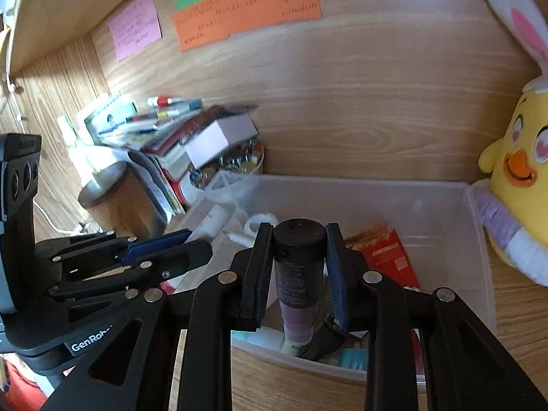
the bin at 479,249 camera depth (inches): 5.1
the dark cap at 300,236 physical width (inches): 0.9
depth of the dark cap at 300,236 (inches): 4.3
